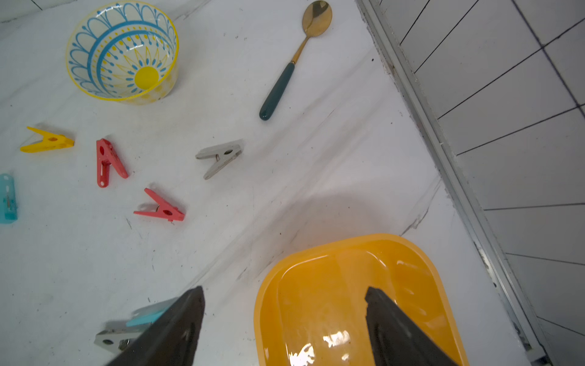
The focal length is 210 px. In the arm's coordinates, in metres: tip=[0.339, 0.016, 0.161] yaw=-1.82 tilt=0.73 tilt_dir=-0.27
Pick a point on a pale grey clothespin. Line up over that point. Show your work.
Pale grey clothespin: pixel (219, 157)
Where the gripper would land: (284, 265)
Error right in the picture ~ -0.081 m
Error up in the picture ~ 0.119 m
Picture right, in the arm's axes = (cos(yaw), sin(yaw)) = (cos(-1.82), sin(-1.82)) = (-0.247, -0.969)
Picture up, in the arm's axes = (-sin(yaw), cos(yaw)) = (0.969, -0.247)
Move = error right * picture right + error up * picture up = -0.081 * (-0.247, -0.969) + 0.119 * (0.969, -0.247) = (0.135, 0.049) m
Target = tip + move = (0.339, 0.016) + (0.135, 0.049) = (0.474, 0.065) m
Distance to move = sqrt(0.135**2 + 0.049**2) = 0.144 m
Lined up before the move (within 0.02 m)? 0.144 >= 0.02, so no
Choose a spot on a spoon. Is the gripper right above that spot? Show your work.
Spoon: pixel (294, 60)
Where the gripper would land: (284, 265)
Error right in the picture ~ 0.011 m
Error up in the picture ~ 0.256 m
Picture right, in the arm's axes = (cos(yaw), sin(yaw)) = (cos(-1.82), sin(-1.82)) = (-0.247, -0.969)
Picture up, in the arm's axes = (-sin(yaw), cos(yaw)) = (0.969, -0.247)
Move = error right * picture right + error up * picture up = 0.011 * (-0.247, -0.969) + 0.256 * (0.969, -0.247) = (0.245, -0.074) m
Target = tip + move = (0.339, 0.016) + (0.245, -0.074) = (0.584, -0.058) m
Distance to move = sqrt(0.245**2 + (-0.074)**2) = 0.256 m
Lined up (within 0.02 m)? 0.256 >= 0.02, so no
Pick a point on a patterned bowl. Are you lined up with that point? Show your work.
Patterned bowl: pixel (122, 51)
Where the gripper would land: (284, 265)
Error right in the picture ~ -0.212 m
Error up in the picture ~ 0.244 m
Picture right, in the arm's axes = (cos(yaw), sin(yaw)) = (cos(-1.82), sin(-1.82)) = (-0.247, -0.969)
Picture up, in the arm's axes = (-sin(yaw), cos(yaw)) = (0.969, -0.247)
Move = error right * picture right + error up * picture up = -0.212 * (-0.247, -0.969) + 0.244 * (0.969, -0.247) = (0.289, 0.145) m
Target = tip + move = (0.339, 0.016) + (0.289, 0.145) = (0.628, 0.161) m
Distance to move = sqrt(0.289**2 + 0.145**2) = 0.323 m
Lined up (within 0.02 m)? 0.323 >= 0.02, so no
